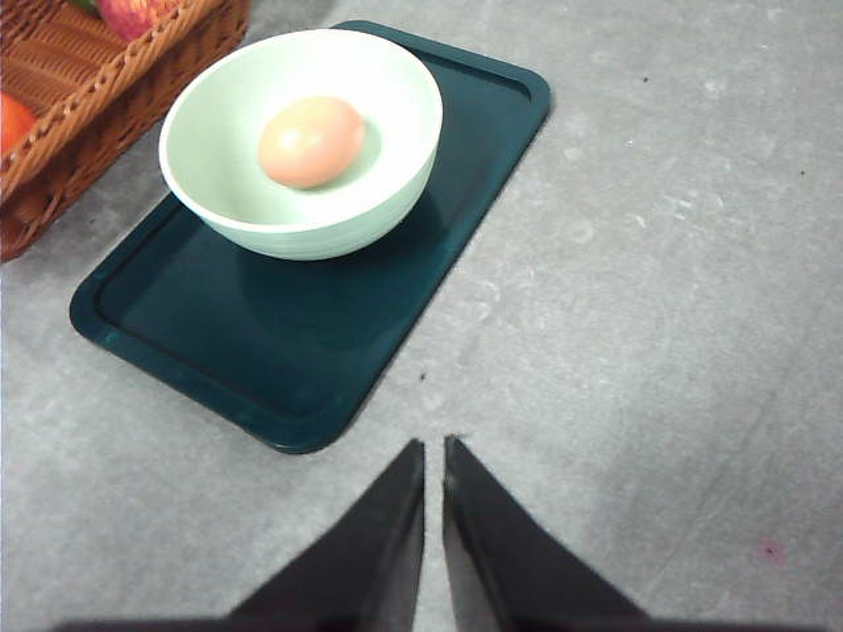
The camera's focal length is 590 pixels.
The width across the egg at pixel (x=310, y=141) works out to 57 mm.
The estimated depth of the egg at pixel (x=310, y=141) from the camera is 301 mm.
